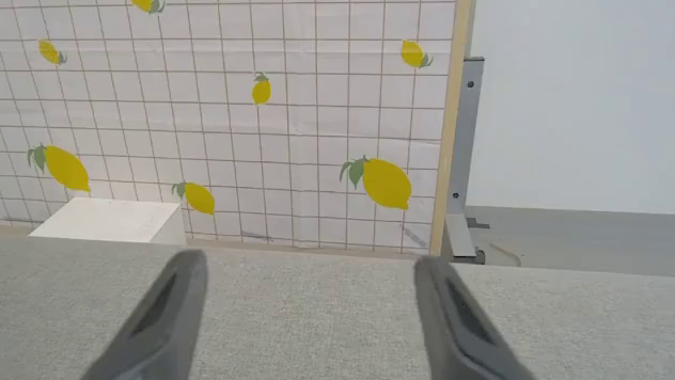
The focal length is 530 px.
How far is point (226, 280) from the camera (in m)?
0.374
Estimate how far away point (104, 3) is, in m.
0.828
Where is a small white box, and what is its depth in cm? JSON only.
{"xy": [109, 220], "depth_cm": 93.6}
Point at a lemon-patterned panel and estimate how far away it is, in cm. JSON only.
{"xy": [140, 50], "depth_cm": 85.3}
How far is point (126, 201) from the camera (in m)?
1.006
